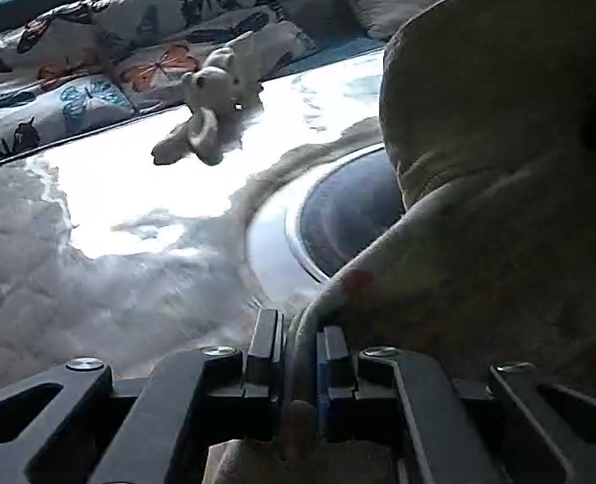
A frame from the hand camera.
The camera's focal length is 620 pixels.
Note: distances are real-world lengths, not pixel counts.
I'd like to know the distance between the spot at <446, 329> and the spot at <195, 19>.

A straight line from the spot at <446, 329> to the spot at <195, 19> would be 1708 millimetres long.

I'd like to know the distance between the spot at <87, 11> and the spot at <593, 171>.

A straight line from the spot at <87, 11> to the spot at <593, 171> would be 1685 millimetres long.

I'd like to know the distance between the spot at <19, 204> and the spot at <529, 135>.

A straight line from the spot at <19, 204> to the spot at <529, 135> would be 463 millimetres long.

